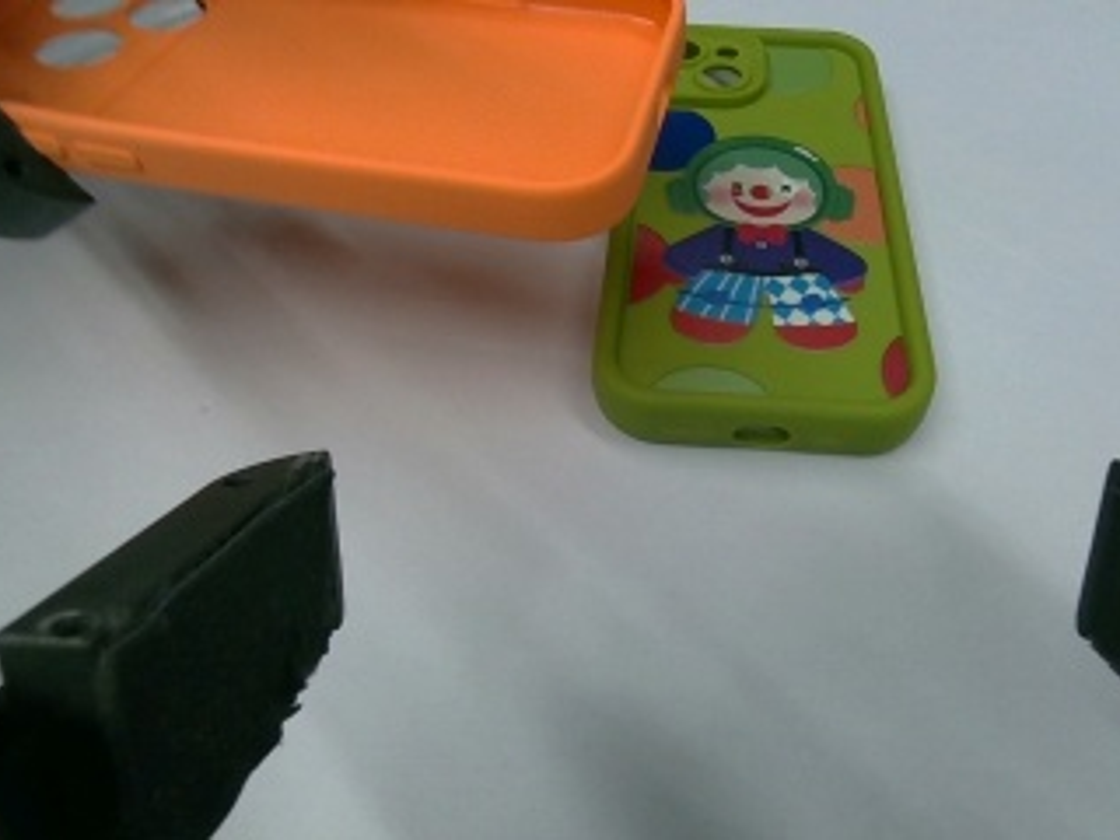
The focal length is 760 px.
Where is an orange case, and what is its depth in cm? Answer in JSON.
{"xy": [435, 113], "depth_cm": 15.0}
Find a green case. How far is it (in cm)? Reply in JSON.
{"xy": [764, 348], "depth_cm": 17.0}
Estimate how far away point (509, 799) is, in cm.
13.0
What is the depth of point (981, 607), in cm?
14.6
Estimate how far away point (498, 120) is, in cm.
14.7
